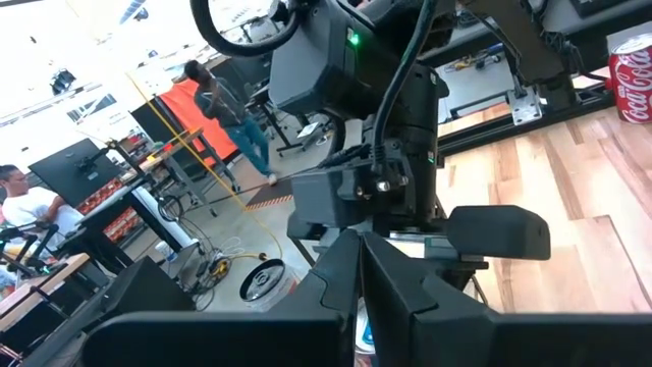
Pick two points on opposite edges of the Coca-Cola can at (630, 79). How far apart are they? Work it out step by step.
Physical span ≈ 12.5 cm
Edge pixels: (630, 39), (630, 121)
Span in pixels = 121 - 39 = 82 px
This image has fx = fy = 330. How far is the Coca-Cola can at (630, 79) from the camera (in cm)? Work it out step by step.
Depth = focal length × physical span / span in pixels = 330 × 12.5 / 82 = 50.3 cm
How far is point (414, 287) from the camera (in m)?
0.07
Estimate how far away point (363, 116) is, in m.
0.22
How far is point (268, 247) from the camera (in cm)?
280.7
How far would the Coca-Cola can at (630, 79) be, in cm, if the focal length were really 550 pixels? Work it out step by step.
Depth = focal length × physical span / span in pixels = 550 × 12.5 / 82 = 83.8 cm
